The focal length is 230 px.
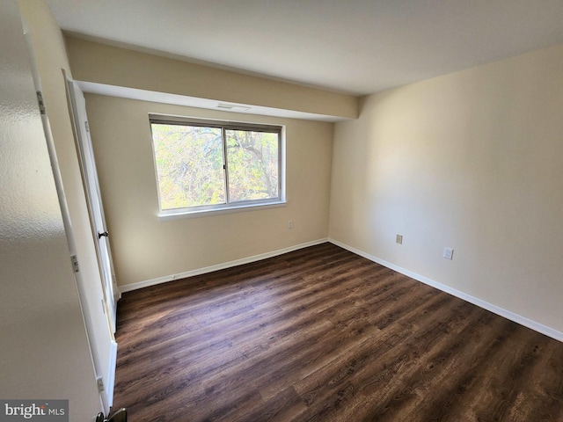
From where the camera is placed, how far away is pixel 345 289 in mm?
2654

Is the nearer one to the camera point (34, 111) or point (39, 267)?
point (39, 267)

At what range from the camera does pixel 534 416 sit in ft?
4.43

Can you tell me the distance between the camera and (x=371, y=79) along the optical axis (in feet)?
8.32

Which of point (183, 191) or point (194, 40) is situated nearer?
point (194, 40)

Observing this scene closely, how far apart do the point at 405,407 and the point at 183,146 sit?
3047 mm

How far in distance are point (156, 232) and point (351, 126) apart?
3009mm

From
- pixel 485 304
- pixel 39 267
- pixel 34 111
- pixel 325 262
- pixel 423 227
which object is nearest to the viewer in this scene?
pixel 39 267

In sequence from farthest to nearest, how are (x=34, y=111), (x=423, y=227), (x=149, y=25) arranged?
(x=423, y=227) → (x=149, y=25) → (x=34, y=111)

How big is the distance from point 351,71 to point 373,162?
4.24 ft

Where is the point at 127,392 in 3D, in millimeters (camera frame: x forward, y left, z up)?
(1479, 979, -1158)

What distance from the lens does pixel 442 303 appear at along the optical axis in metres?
2.39

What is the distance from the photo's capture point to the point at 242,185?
10.7 ft

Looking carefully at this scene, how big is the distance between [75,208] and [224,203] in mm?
1899

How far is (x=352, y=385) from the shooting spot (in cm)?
153

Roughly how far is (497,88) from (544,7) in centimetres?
82

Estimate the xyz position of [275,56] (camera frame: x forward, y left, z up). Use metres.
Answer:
(2.00, 0.05, 1.33)

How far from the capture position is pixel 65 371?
59cm

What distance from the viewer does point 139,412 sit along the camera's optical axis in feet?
4.48

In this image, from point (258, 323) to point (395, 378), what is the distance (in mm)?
1125

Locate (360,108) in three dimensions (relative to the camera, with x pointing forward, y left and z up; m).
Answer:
(3.28, -1.11, 1.45)

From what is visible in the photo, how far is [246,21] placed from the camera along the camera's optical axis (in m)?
1.51

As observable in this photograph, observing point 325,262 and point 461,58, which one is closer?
point 461,58
